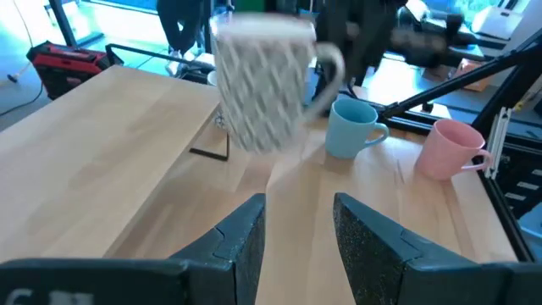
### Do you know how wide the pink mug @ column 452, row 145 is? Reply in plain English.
Looks like 5.1 inches.

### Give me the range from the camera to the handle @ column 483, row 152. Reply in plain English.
That's 19.9 inches.

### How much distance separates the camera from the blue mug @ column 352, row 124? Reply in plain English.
Estimated at 19.6 inches.

